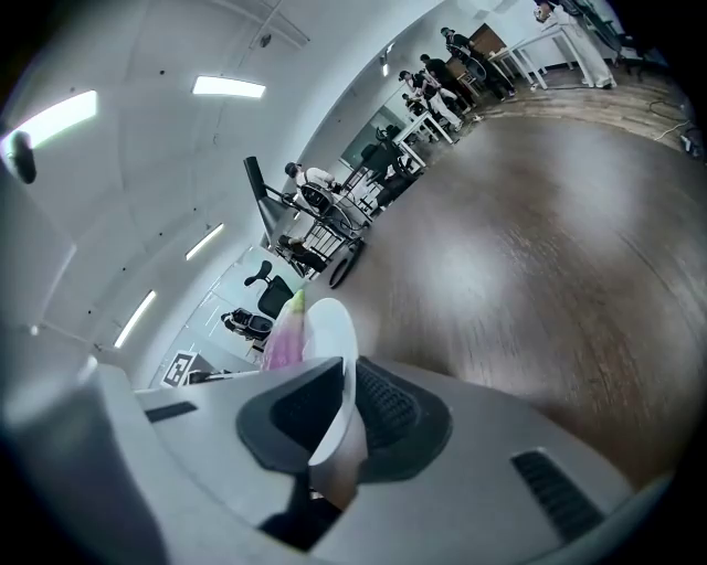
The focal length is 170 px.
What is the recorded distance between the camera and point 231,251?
4340 millimetres

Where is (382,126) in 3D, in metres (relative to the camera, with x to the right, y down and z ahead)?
(0.701, -3.566, 3.045)

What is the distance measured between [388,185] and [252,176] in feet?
6.789

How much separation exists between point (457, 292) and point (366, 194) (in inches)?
112.18

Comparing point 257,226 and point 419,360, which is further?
point 257,226

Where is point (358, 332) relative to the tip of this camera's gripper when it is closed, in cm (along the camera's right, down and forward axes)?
(1.9, 5.3, 21.7)

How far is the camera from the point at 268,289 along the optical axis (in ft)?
5.093

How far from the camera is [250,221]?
164.75 inches

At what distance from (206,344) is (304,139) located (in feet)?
16.873

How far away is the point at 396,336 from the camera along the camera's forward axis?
239mm

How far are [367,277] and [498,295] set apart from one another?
12.40 inches

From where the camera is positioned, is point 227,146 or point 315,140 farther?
point 315,140

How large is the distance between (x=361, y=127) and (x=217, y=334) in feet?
19.771

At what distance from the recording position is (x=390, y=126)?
298.7 centimetres

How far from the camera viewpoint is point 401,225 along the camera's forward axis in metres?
0.441

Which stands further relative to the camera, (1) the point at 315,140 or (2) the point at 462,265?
(1) the point at 315,140

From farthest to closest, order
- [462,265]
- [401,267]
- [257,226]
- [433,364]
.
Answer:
[257,226]
[401,267]
[462,265]
[433,364]

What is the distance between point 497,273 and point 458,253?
75 millimetres

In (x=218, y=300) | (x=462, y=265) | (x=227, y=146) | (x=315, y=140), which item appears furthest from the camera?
(x=218, y=300)

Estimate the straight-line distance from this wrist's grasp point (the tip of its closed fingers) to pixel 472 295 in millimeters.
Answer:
166

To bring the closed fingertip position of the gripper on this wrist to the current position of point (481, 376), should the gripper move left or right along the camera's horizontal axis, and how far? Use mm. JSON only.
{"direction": "right", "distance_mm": 124}

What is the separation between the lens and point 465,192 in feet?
0.910

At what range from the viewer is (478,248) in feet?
0.642

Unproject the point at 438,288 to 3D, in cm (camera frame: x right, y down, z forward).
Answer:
(12.2, 1.3, 22.3)

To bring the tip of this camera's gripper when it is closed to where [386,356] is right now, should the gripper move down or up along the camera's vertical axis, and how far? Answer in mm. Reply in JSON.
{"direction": "down", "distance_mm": 60}

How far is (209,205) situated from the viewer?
10.617ft

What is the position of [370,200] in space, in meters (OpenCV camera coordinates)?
(0.338, -1.491, 2.956)
